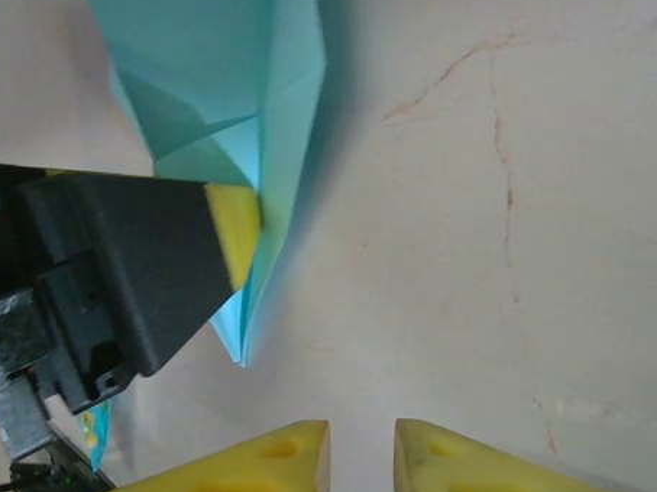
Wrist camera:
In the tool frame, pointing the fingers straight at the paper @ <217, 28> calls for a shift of 4.7 centimetres to the left and 5.2 centimetres up.
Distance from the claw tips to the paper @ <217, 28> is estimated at 14.5 centimetres.
